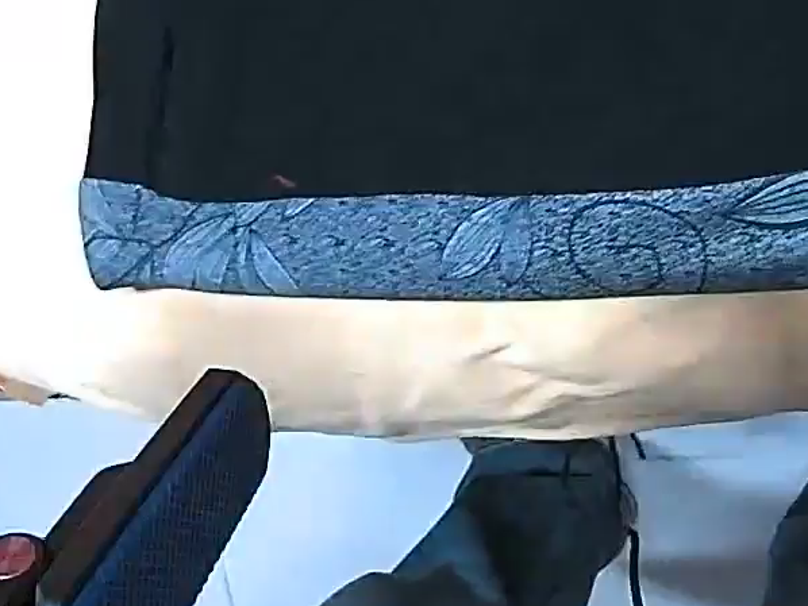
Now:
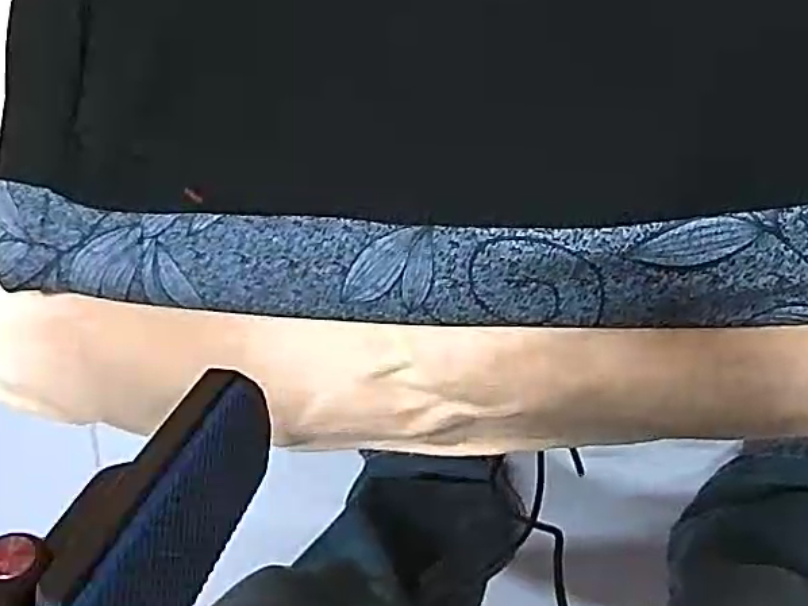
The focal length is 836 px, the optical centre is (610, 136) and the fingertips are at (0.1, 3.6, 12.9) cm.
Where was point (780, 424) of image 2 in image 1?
out of view
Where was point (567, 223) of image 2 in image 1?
[665, 183]
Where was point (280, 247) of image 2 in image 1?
[375, 227]
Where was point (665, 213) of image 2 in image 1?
[764, 169]
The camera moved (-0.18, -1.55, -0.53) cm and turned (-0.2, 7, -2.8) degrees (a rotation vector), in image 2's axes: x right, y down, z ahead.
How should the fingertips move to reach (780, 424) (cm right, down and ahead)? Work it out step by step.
In image 1: out of view, so can't triangulate
Depth by eye ≈ 34.4 cm
Right of the camera ≈ 7.4 cm
Down from the camera ≈ 12.6 cm
Offset = (right, down, depth) - fingertips = (7.4, 12.6, 34.4) - (0.1, 3.6, 12.9) = (7.3, 9.0, 21.5) cm
Is that point where the fingertips would close? no
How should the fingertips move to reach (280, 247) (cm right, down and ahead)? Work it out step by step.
In image 1: (375, 227)
Lens distortion: too large to triangulate
Depth by eye ≈ 32.3 cm
Right of the camera ≈ -13.6 cm
Down from the camera ≈ 4.6 cm
Offset = (right, down, depth) - fingertips = (-13.6, 4.6, 32.3) - (0.1, 3.6, 12.9) = (-13.7, 1.0, 19.4) cm
Is that point where the fingertips would close? no
